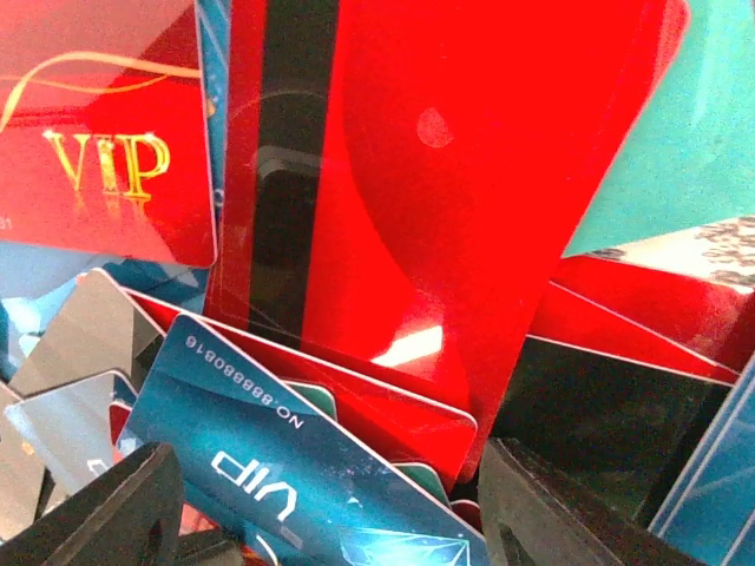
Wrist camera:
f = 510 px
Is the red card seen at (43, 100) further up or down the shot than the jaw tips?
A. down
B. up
B
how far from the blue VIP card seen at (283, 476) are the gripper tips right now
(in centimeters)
1.5 cm.
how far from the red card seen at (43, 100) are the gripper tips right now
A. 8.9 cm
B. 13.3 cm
A
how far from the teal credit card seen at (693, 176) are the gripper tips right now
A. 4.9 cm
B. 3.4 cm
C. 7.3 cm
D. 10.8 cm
C
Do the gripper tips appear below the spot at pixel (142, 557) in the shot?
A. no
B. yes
A
